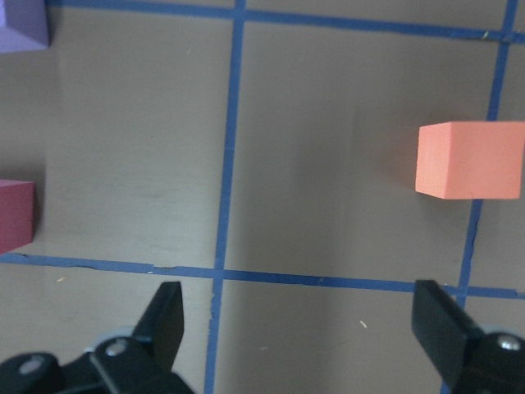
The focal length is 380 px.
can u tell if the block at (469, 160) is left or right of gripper right
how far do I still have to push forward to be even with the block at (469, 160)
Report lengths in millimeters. 152 mm
